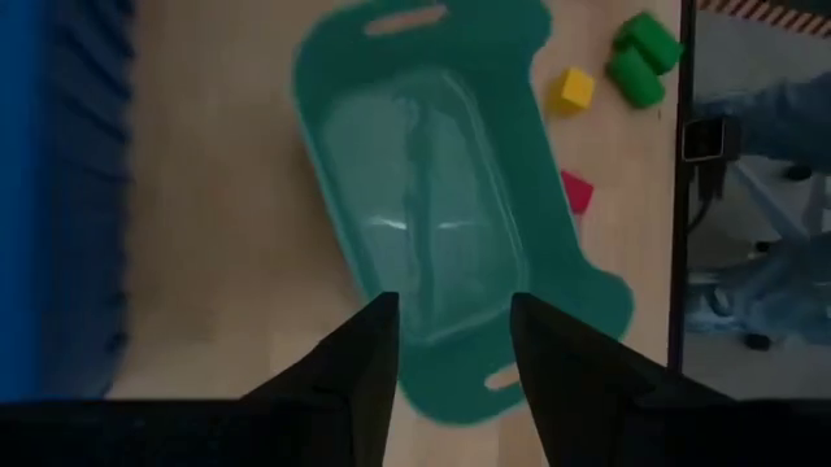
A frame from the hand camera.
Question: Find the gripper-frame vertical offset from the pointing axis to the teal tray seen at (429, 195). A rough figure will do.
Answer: Down 4 centimeters

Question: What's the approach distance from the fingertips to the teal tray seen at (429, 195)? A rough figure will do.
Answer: 27 centimeters

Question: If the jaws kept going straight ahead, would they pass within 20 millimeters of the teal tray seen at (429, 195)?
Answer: No

